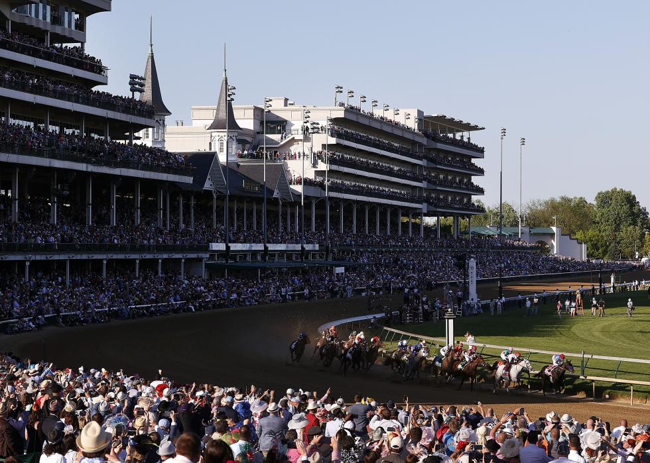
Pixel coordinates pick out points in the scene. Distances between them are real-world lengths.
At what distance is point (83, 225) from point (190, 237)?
7676 millimetres

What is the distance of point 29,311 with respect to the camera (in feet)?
112

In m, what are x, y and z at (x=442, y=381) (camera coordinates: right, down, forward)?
(3.49, 4.44, 25.64)

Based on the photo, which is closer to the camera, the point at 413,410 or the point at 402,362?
the point at 413,410

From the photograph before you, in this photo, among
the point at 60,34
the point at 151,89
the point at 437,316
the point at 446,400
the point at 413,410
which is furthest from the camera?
the point at 151,89

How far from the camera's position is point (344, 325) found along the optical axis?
3844 cm

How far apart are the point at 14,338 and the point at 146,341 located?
15.4ft

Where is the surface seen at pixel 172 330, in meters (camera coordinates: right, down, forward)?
(-6.18, 4.02, 35.03)

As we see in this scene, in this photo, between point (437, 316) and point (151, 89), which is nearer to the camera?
point (437, 316)

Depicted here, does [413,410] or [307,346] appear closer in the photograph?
[413,410]

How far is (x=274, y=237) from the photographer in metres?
60.8

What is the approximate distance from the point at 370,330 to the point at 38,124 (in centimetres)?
2215

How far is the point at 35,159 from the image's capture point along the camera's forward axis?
136ft

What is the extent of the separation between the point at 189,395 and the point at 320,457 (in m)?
7.26

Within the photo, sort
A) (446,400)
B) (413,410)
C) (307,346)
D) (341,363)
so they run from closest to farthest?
(413,410), (446,400), (341,363), (307,346)

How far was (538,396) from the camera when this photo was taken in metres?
23.4

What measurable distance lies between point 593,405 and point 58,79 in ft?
120

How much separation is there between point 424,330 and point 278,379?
561 inches

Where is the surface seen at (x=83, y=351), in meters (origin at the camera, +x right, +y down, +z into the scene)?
(-7.96, 3.95, 28.50)

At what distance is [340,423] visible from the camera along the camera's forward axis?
12227mm

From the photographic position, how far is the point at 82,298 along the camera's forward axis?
124ft

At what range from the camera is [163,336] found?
1305 inches

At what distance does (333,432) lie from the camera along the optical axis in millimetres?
12008
